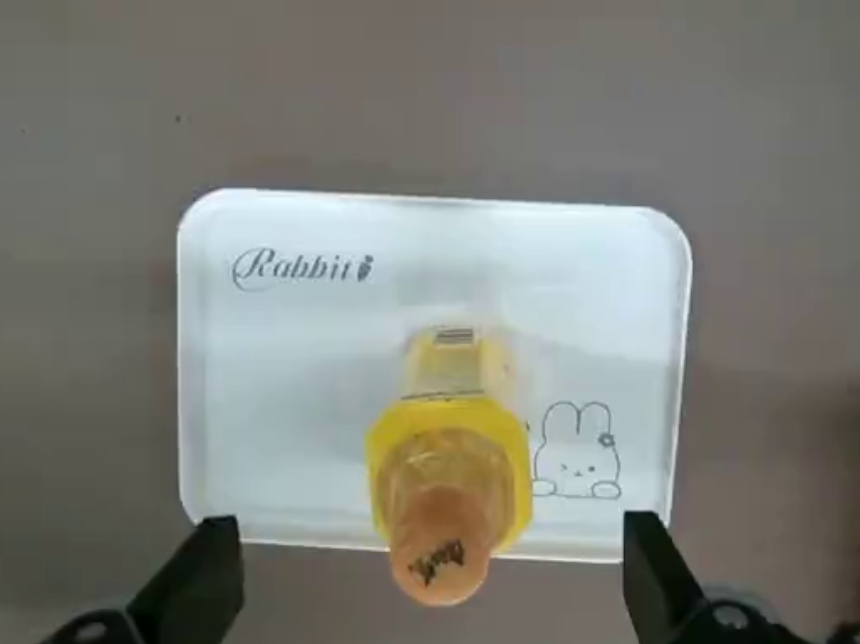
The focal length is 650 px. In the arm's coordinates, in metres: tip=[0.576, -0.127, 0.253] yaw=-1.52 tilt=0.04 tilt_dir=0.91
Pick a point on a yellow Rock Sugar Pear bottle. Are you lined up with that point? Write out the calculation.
Yellow Rock Sugar Pear bottle: pixel (441, 463)
Going straight down, the gripper lands at: (454, 432)
Error right in the image ≈ -0.003 m
Error up in the image ≈ -0.008 m
Image right, in the arm's axes = (cos(yaw), sin(yaw)) = (cos(-1.52), sin(-1.52)) = (0.051, -0.999)
Image up, in the arm's axes = (-sin(yaw), cos(yaw)) = (0.999, 0.051)
Move = error right × image right + error up × image up = -0.003 × (0.051, -0.999) + (-0.008) × (0.999, 0.051) = (-0.008, 0.003) m
New position = tip + move = (0.576, -0.127) + (-0.008, 0.003) = (0.568, -0.124) m
Length of the move = √((-0.008)² + 0.003²) = 0.009 m
Lined up (within 0.02 m)? 0.009 < 0.02, so yes
